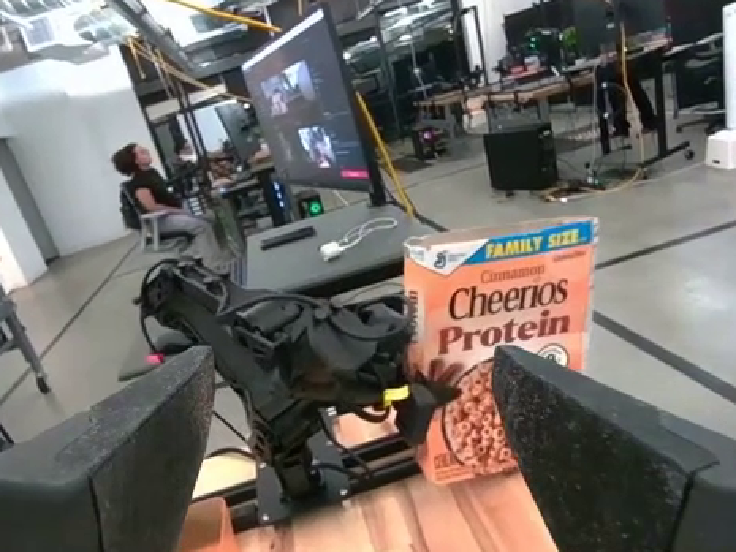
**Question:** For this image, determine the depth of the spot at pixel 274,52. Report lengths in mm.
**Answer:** 1211 mm

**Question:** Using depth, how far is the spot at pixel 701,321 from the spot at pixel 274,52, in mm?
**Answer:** 2154 mm

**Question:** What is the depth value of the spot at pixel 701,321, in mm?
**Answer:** 2373 mm

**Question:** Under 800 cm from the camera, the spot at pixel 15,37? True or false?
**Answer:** true

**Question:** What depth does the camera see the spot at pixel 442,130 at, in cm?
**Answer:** 603.0 cm

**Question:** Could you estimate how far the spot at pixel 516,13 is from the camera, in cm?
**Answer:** 530.8 cm

